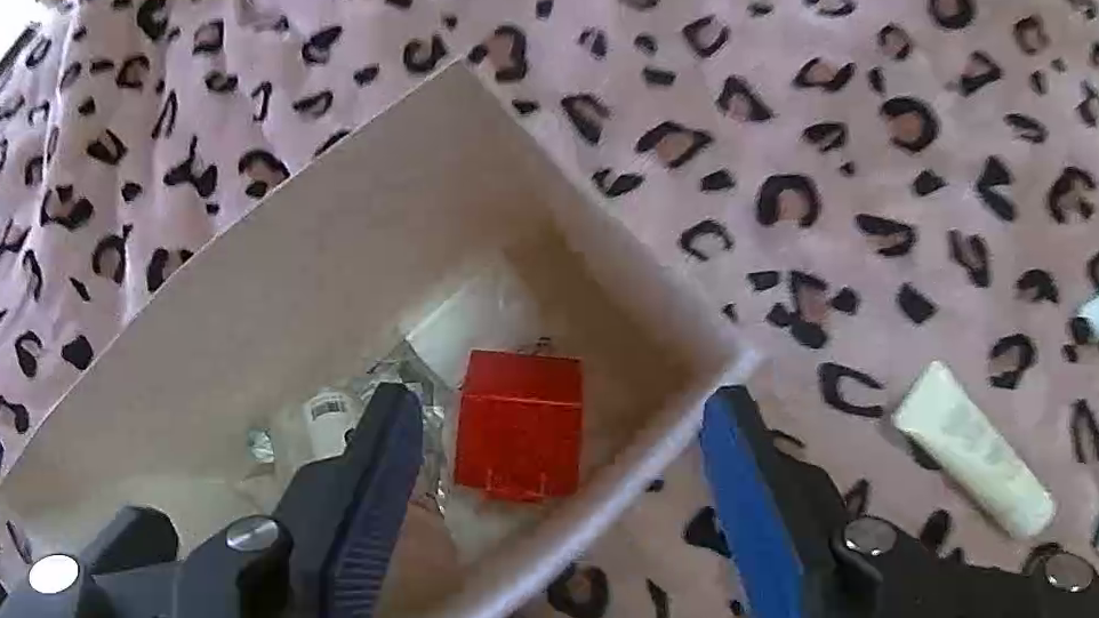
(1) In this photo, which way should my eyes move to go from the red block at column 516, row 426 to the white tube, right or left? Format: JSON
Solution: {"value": "right"}
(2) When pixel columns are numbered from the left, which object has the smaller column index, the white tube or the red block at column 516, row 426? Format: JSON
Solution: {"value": "the red block"}
